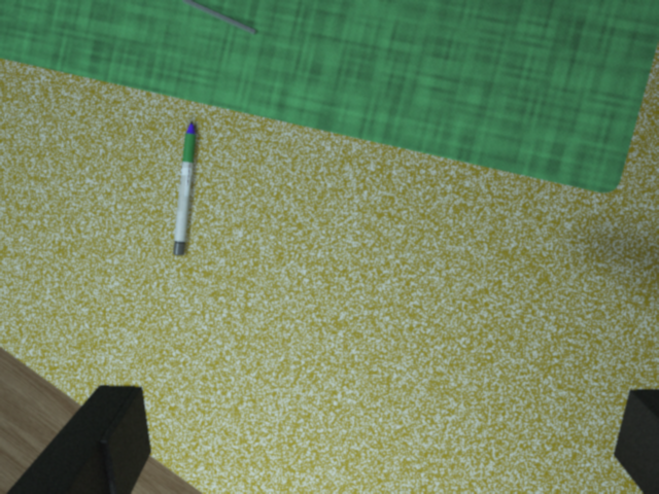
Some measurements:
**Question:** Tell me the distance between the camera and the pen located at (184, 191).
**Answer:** 0.353 metres

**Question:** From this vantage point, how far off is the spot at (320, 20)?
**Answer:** 0.347 metres

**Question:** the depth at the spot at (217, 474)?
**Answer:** 0.363 metres

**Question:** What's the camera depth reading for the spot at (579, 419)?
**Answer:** 0.331 metres

